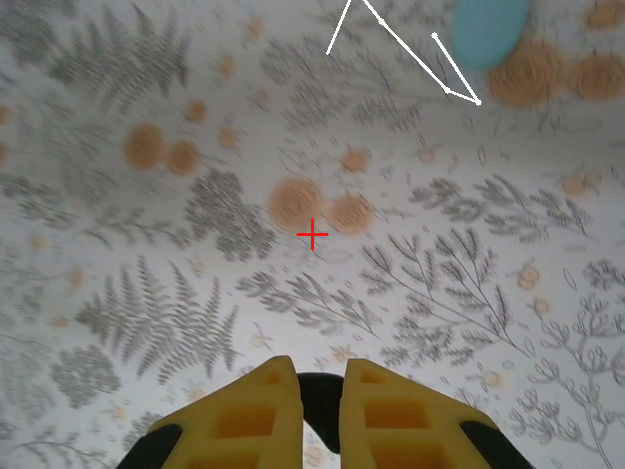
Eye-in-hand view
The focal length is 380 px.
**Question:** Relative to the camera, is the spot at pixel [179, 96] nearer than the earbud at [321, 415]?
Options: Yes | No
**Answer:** No

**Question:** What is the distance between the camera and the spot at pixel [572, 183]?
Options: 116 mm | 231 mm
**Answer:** 231 mm

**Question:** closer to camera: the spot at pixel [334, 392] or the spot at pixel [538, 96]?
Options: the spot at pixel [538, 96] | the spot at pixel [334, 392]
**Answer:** the spot at pixel [334, 392]

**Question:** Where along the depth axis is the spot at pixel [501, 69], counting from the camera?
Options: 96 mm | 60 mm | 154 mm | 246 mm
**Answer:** 246 mm

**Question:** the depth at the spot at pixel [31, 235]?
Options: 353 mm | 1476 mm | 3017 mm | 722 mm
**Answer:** 353 mm

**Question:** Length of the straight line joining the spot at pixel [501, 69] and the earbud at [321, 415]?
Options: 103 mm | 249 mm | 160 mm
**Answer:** 249 mm

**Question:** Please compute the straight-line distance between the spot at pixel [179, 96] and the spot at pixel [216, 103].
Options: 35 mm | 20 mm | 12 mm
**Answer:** 35 mm

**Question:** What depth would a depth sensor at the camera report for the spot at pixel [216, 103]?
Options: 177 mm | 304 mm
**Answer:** 304 mm

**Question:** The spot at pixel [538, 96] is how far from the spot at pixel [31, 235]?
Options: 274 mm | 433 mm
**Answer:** 433 mm

